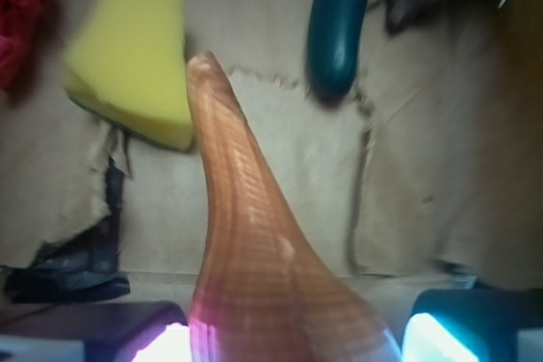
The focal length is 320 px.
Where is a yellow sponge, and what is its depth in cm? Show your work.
Pixel: (125, 59)
Endpoints: (64, 62), (184, 62)
Size in the image = 184 − 64 = 120 px
True size ≈ 3.9 cm
Distance = focal length × true size / size in the image = 320 × 3.9 / 120 = 10.4 cm
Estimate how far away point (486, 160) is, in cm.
15.7
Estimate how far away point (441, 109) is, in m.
0.165
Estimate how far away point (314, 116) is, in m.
0.152
